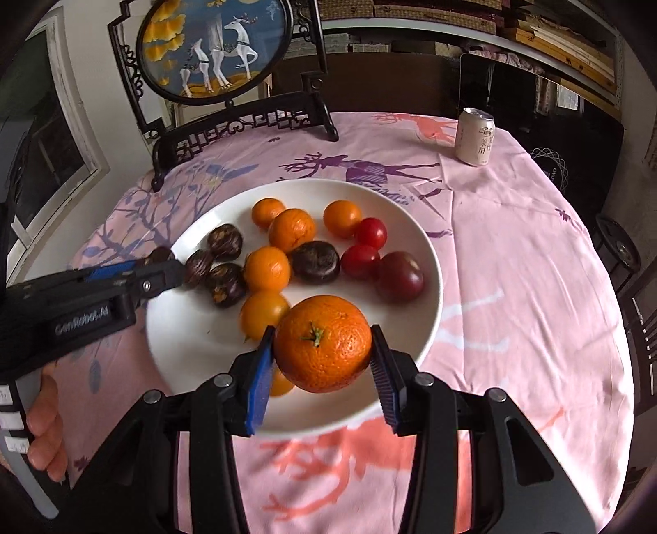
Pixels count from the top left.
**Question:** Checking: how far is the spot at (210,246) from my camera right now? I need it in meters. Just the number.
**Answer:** 0.237

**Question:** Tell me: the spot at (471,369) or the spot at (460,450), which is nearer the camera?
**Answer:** spot at (460,450)

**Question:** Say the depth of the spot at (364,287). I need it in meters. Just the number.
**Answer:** 0.211

